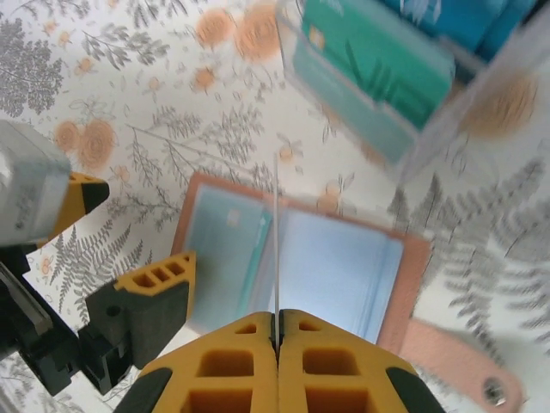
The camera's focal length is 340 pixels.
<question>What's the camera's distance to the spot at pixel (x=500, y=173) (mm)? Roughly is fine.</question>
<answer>approx. 167 millimeters</answer>
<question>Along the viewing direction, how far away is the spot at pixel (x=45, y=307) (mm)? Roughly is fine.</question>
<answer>approx. 168 millimeters</answer>
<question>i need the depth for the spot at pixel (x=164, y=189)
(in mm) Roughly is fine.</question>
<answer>approx. 257 millimeters</answer>
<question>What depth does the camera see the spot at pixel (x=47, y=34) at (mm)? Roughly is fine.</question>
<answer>approx. 334 millimeters</answer>
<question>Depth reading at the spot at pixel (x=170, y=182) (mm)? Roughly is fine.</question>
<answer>approx. 255 millimeters</answer>
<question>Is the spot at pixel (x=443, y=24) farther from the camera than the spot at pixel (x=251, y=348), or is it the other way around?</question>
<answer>the spot at pixel (x=443, y=24)</answer>
